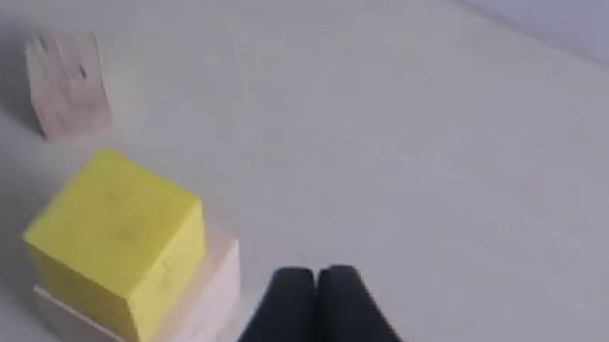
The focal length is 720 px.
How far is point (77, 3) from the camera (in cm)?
61.1
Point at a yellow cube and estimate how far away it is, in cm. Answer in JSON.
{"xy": [115, 244], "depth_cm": 33.8}
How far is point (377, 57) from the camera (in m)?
0.60
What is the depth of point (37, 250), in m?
0.34
